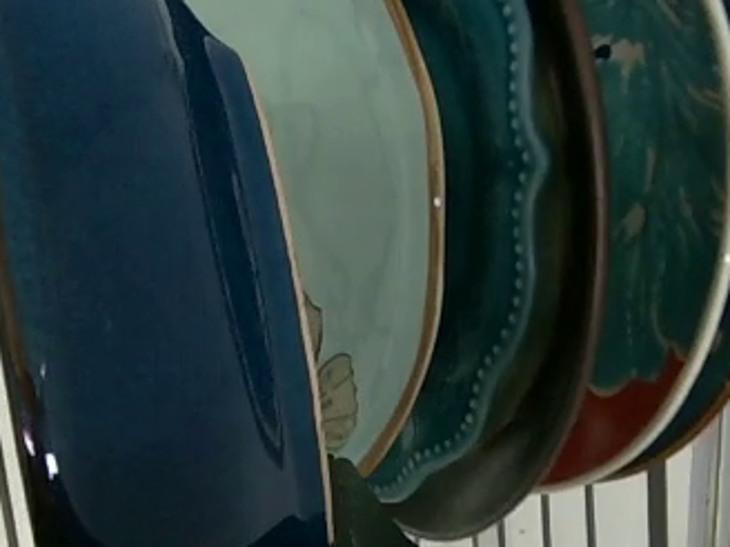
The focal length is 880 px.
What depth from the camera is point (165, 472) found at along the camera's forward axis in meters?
0.08

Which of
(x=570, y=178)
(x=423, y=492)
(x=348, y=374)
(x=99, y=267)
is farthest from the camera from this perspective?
(x=423, y=492)

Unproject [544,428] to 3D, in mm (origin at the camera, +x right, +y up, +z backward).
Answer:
(45, -40, -226)

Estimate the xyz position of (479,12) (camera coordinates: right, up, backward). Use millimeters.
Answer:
(28, 63, -224)

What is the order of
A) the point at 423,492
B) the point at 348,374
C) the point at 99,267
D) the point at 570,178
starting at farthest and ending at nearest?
the point at 423,492 → the point at 348,374 → the point at 570,178 → the point at 99,267

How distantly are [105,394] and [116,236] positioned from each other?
1.5 cm

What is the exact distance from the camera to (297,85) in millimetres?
243

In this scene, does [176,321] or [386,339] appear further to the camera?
[386,339]

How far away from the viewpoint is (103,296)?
0.08 m

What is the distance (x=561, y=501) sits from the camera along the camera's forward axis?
467 mm

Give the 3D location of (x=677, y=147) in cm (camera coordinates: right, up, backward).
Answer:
(8.2, 3.3, -24.2)

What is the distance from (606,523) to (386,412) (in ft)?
0.97

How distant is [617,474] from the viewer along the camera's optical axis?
0.27 m

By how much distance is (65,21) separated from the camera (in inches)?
3.21

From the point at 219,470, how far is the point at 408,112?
0.14 meters

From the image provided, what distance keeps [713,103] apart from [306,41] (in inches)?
4.09

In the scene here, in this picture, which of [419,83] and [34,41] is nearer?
[34,41]

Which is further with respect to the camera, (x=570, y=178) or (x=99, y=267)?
(x=570, y=178)

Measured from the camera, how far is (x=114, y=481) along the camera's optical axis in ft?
0.24

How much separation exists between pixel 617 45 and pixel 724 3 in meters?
0.04

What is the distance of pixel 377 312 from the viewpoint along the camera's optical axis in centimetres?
22.7

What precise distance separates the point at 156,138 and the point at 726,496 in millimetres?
507

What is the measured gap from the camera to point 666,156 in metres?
0.25
